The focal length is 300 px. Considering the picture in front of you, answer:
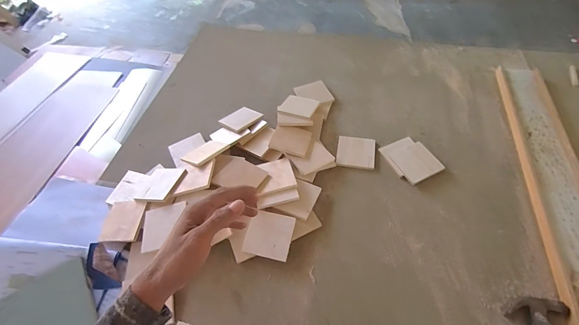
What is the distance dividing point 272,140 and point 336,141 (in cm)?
18.2

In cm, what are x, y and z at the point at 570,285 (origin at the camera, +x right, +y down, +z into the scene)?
(54.4, 23.9, 58.3)

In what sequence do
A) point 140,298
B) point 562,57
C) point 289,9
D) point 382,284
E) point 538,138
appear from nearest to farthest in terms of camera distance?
1. point 140,298
2. point 382,284
3. point 538,138
4. point 562,57
5. point 289,9

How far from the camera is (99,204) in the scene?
760 millimetres

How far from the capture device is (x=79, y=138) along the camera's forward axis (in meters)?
1.844

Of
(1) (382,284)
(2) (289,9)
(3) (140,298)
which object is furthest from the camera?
(2) (289,9)

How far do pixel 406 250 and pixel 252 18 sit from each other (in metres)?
2.365

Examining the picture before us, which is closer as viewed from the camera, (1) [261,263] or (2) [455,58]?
(1) [261,263]

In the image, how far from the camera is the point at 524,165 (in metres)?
0.759

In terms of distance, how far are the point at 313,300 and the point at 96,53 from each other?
7.924ft

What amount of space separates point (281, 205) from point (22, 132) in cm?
197.5

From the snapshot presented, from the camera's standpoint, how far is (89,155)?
1.782 m

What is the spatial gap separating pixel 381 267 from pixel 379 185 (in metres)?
0.204

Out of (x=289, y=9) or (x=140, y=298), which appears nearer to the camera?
(x=140, y=298)

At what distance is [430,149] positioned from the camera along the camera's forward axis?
83.0cm

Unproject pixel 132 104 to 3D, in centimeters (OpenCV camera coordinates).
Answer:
(-105.2, -39.2, 202.1)

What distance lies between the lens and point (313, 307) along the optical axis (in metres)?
0.607

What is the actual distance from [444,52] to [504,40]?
146.8 centimetres

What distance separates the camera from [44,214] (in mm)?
692

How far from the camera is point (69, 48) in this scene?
218.8 cm

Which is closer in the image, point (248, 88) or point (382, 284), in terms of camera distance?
point (382, 284)

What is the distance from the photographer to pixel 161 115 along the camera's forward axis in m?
0.932

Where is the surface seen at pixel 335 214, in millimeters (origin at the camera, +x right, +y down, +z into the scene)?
(111, 125, 726)
